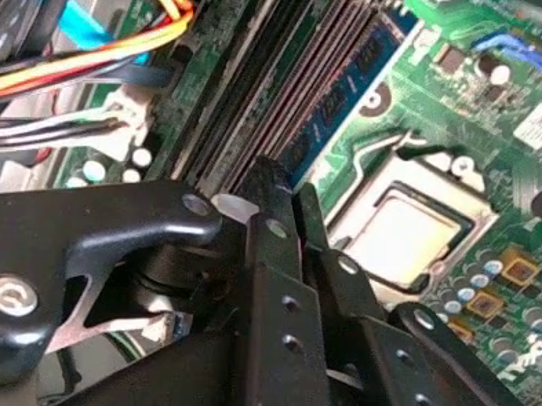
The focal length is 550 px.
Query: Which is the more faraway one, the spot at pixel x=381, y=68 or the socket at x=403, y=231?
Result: the socket at x=403, y=231
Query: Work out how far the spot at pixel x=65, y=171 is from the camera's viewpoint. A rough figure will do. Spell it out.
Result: twenty centimetres
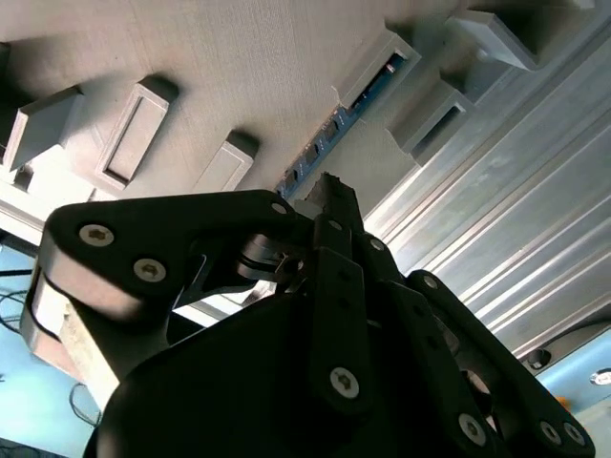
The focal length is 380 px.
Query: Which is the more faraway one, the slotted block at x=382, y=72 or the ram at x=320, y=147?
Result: the ram
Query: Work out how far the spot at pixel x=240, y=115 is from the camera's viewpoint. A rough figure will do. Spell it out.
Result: nineteen centimetres
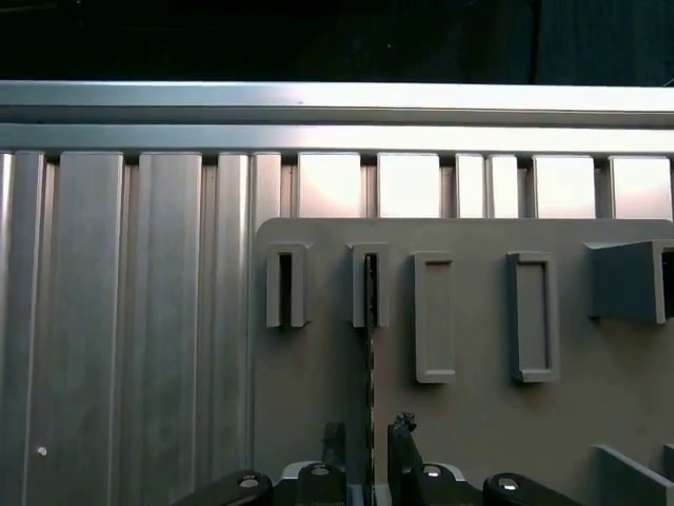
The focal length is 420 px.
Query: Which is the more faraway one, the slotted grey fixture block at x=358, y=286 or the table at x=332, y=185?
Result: the table
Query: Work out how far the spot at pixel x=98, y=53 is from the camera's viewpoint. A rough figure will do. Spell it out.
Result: ninety-six centimetres
